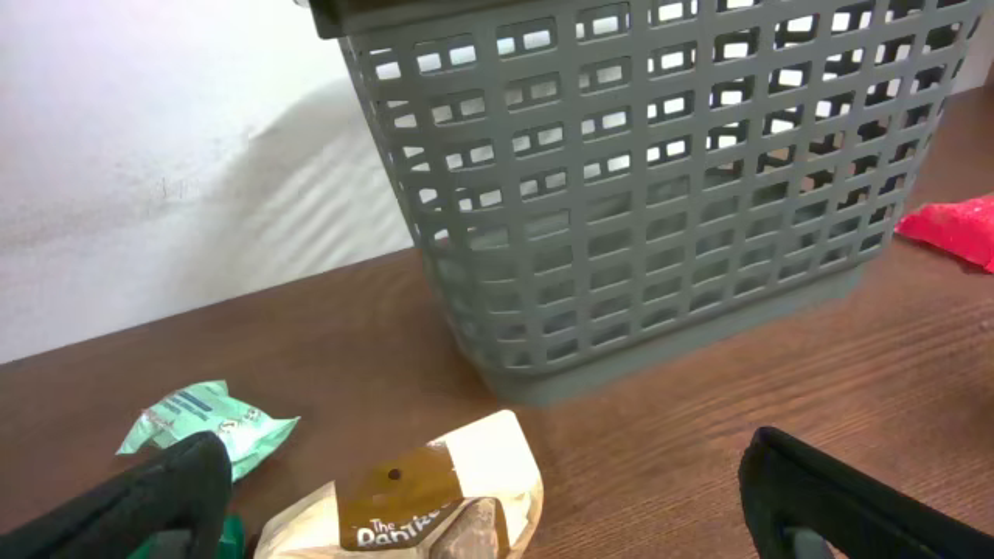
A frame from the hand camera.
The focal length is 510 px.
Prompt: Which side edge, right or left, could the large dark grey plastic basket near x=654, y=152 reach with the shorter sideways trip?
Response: right

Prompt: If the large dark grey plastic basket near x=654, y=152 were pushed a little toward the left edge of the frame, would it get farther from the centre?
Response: no

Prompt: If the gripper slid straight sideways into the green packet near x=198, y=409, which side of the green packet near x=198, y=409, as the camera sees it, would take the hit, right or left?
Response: right

